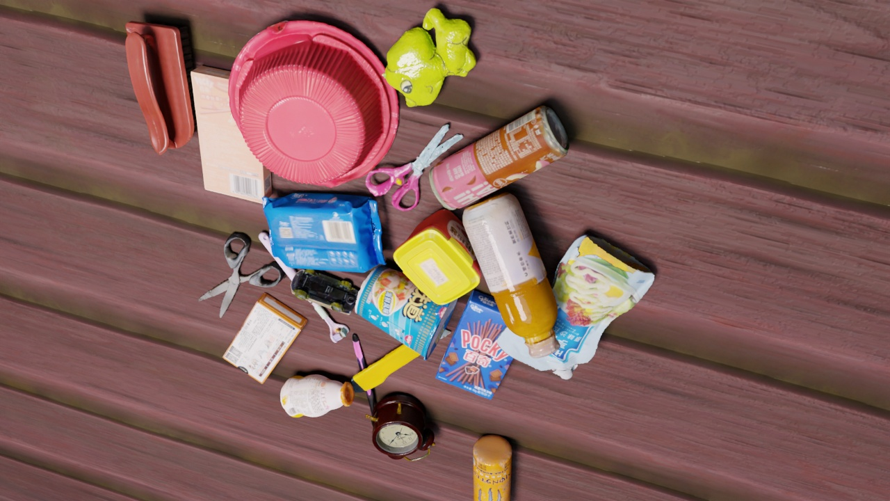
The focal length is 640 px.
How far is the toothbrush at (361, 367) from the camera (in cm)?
96.5
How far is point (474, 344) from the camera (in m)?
0.84
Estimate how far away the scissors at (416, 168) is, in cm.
74.0
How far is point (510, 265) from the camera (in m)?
0.69
